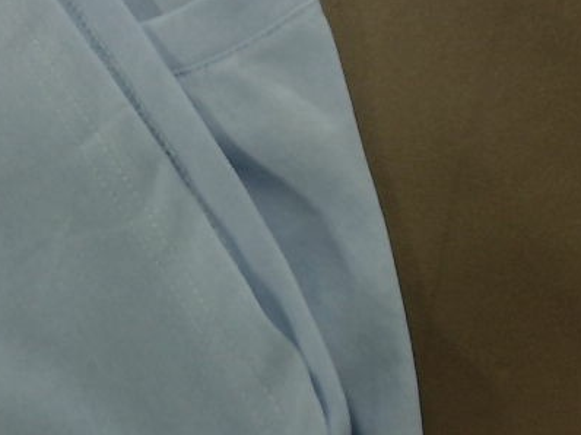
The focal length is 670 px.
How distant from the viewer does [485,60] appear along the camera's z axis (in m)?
0.169

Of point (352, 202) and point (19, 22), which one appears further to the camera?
point (19, 22)

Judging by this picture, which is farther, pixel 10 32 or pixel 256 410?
pixel 10 32

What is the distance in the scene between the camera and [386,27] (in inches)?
6.86

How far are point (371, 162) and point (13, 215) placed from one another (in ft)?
0.338

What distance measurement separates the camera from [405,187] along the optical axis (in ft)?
0.559

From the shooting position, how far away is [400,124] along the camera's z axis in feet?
0.564

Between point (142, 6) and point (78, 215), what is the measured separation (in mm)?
63

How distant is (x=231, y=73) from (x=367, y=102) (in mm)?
37

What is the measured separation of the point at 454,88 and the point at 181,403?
106 millimetres

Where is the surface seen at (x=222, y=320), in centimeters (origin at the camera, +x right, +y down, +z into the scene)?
(-1.7, 2.6, 17.3)

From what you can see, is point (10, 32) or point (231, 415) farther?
point (10, 32)

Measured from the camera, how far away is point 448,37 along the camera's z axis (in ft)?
0.561

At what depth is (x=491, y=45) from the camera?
0.169 meters

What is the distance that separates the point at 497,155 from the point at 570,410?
0.198 ft

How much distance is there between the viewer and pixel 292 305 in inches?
6.68

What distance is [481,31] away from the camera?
0.169 meters

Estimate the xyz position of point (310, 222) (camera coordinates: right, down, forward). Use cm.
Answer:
(0.5, 0.1, 17.3)

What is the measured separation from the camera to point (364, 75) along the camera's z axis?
0.175m

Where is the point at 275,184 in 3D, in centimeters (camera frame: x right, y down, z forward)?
(-0.4, -0.9, 17.5)
